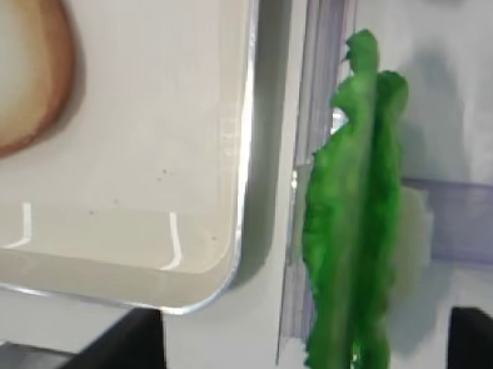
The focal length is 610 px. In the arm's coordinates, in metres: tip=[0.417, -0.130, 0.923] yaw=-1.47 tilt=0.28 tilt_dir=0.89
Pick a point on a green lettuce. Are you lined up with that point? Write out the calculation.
Green lettuce: at (352, 230)
Where the gripper would land: (318, 318)
Offset right in the picture ~ 0.006 m
Offset up in the picture ~ 0.019 m
Picture right, in the arm's axes = (cos(yaw), sin(yaw)) = (cos(-1.47), sin(-1.47)) = (0.101, -0.995)
Picture up, in the arm's axes = (-sin(yaw), cos(yaw)) = (0.995, 0.101)
Move = offset right * picture right + offset up * picture up = 0.006 * (0.101, -0.995) + 0.019 * (0.995, 0.101) = (0.020, -0.004) m
Goal = tip + move = (0.417, -0.130) + (0.020, -0.004) = (0.437, -0.134) m
Length of the move = sqrt(0.020**2 + (-0.004)**2) = 0.02040 m
Lined up (within 0.02 m)? 0.02040 >= 0.02, so no
